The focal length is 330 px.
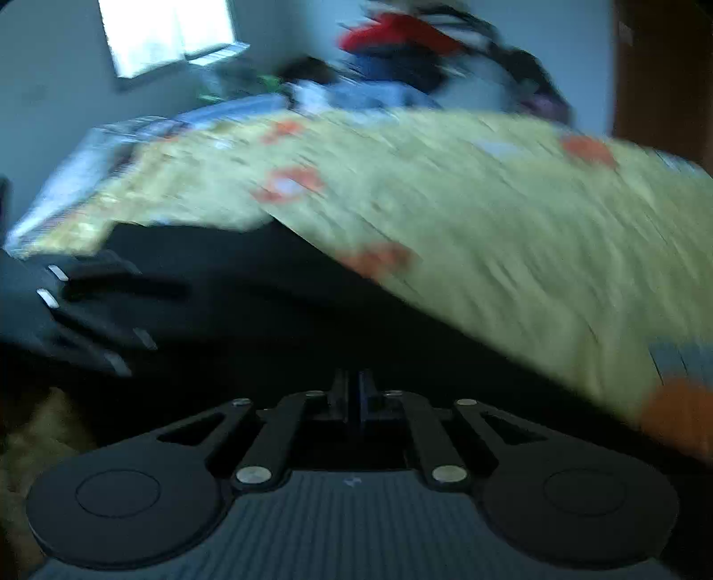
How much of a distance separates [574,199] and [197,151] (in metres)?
0.721

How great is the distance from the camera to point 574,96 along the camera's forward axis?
1440 millimetres

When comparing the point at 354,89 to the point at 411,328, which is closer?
the point at 411,328

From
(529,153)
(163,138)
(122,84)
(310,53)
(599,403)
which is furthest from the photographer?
(310,53)

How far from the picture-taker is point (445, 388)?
15.4 cm

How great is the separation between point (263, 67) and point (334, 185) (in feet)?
8.592

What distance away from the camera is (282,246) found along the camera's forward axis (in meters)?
0.263

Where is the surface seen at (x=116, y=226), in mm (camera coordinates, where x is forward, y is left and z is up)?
(355, 328, 100)

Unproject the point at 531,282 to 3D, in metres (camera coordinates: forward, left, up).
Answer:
(0.201, -0.117, 0.012)

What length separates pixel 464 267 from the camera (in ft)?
0.738

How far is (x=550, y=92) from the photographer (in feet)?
4.663

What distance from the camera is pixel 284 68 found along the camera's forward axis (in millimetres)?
2186

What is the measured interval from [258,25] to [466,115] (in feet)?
8.541

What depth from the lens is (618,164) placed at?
0.309 meters

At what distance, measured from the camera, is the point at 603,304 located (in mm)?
174

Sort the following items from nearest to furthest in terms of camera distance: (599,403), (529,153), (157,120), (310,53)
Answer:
(599,403) < (529,153) < (157,120) < (310,53)

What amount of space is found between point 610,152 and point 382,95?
0.724m

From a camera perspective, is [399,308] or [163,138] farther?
[163,138]

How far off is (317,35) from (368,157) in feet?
8.559

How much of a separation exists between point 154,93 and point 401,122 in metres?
2.124

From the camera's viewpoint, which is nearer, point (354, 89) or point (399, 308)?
point (399, 308)

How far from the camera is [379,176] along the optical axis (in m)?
0.359

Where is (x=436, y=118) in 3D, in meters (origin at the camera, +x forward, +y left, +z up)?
(0.513, -0.137, 0.319)
